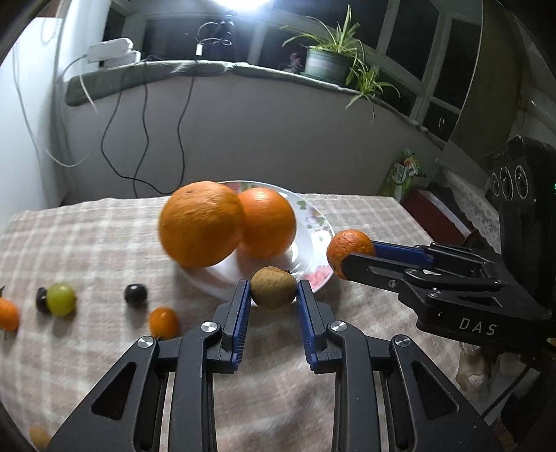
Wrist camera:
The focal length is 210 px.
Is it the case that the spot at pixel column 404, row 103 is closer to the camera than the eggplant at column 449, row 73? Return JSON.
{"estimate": null}
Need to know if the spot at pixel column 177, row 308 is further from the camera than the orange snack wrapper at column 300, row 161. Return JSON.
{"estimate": null}
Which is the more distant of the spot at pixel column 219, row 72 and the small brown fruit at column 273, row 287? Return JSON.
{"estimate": "spot at pixel column 219, row 72"}
